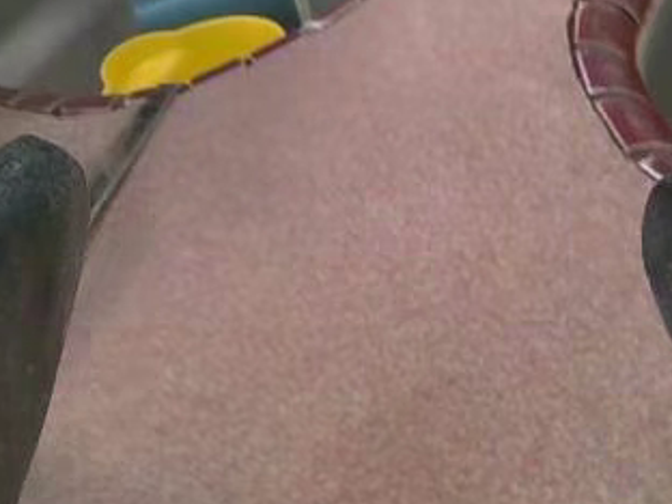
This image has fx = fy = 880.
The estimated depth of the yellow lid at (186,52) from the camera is 473 mm.
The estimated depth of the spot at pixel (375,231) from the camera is 186 mm.
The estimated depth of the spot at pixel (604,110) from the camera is 191 mm.
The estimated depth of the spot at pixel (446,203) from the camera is 185 mm.
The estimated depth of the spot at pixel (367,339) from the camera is 168 mm.
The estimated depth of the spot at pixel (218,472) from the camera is 158 mm.
